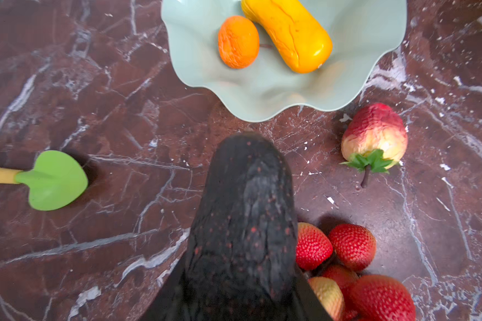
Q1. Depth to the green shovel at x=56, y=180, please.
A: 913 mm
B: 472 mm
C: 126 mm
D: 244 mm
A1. D

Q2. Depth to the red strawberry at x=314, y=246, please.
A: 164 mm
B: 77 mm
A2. A

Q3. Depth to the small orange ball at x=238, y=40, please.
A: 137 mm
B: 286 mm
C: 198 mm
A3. C

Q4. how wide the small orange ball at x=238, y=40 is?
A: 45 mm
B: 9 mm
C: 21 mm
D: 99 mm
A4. A

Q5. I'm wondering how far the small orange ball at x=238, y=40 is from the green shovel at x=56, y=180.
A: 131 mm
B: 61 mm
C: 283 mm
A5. C

